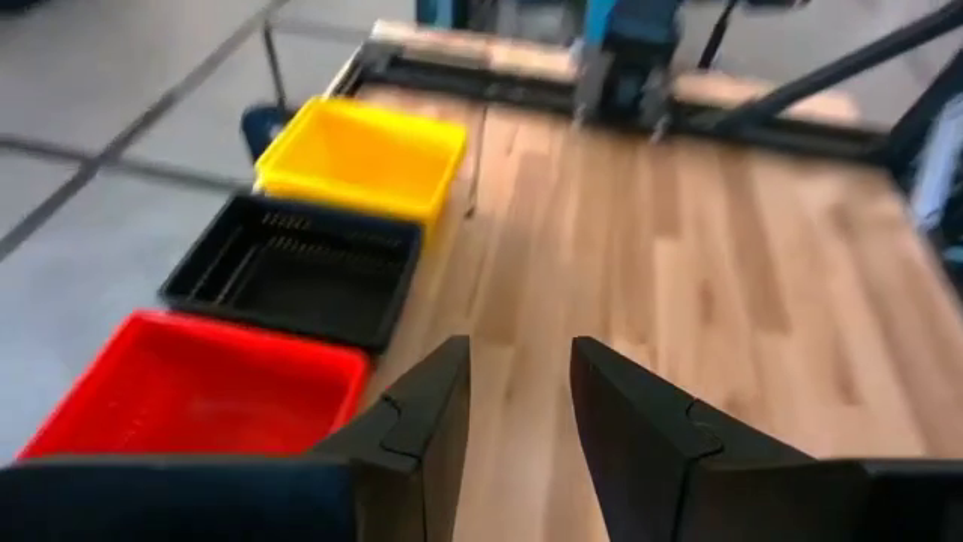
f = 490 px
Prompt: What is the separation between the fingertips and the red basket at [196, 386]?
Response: Roughly 32.9 centimeters.

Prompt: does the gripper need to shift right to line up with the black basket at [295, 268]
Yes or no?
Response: No.

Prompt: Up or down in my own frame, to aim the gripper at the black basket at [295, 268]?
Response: Down.

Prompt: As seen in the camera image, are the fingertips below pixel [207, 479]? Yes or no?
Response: No.

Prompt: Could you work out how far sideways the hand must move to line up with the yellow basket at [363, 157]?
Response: Left 13.5 centimeters.

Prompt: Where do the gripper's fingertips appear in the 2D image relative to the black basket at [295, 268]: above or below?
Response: Below.

